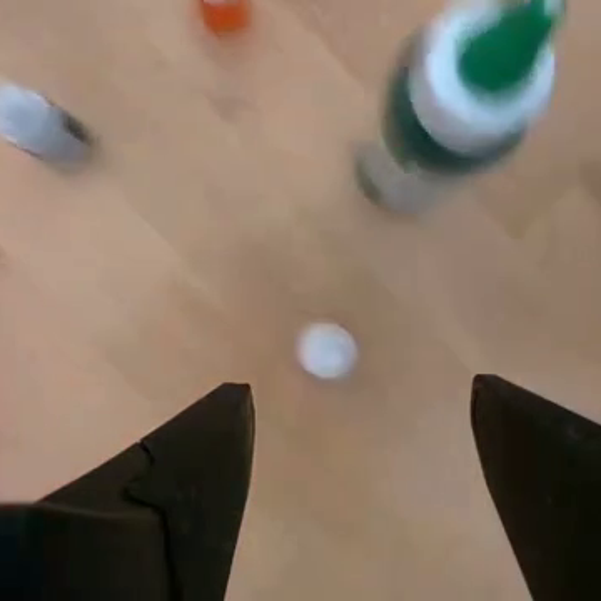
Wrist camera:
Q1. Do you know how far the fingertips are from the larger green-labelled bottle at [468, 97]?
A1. 6.2 cm

